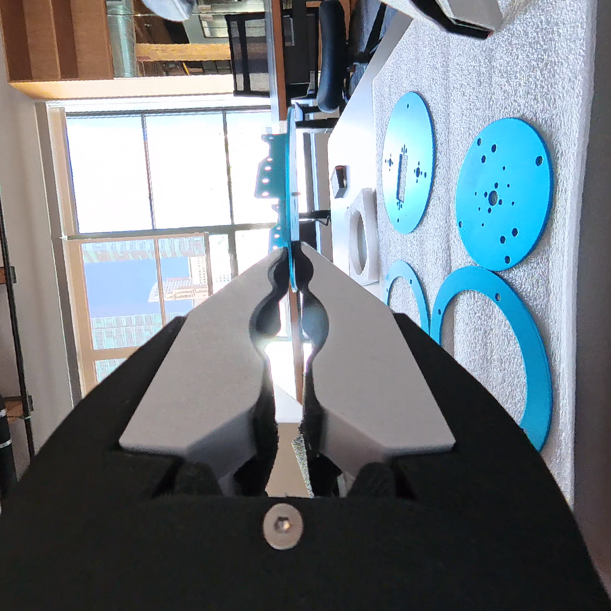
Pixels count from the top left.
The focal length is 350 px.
### Compute the depth of the thin blue plate assembly at <290, 187> in camera coordinates.
0.128 meters from the camera.

### Compute the depth of the spot at <419, 364> in camera coordinates.
0.083 meters from the camera.

### Compute the depth of the spot at <329, 360> in camera coordinates.
0.083 meters from the camera.

### Compute the depth of the spot at <351, 300> in camera coordinates.
0.102 meters from the camera.

